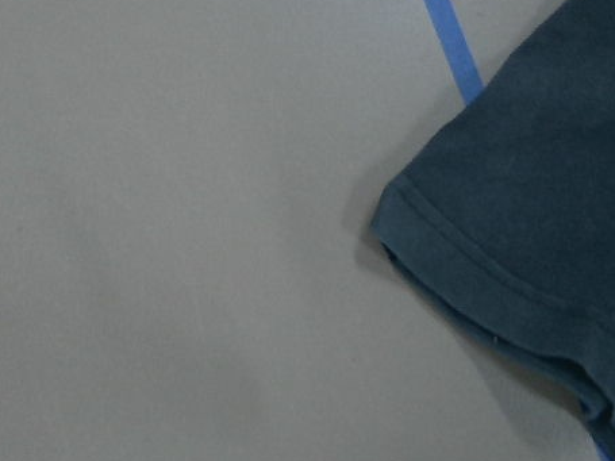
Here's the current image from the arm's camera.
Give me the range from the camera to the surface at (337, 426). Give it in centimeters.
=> The camera is separated from the surface at (337, 426) by 22.3 centimeters.
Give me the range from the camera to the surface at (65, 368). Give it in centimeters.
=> The camera is separated from the surface at (65, 368) by 21.5 centimeters.
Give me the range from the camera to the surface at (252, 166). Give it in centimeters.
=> The camera is separated from the surface at (252, 166) by 22.8 centimeters.
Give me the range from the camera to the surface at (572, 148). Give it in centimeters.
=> The camera is separated from the surface at (572, 148) by 23.7 centimeters.
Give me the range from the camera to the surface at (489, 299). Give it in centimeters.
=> The camera is separated from the surface at (489, 299) by 22.8 centimeters.
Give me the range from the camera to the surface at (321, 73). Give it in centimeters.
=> The camera is separated from the surface at (321, 73) by 23.3 centimeters.
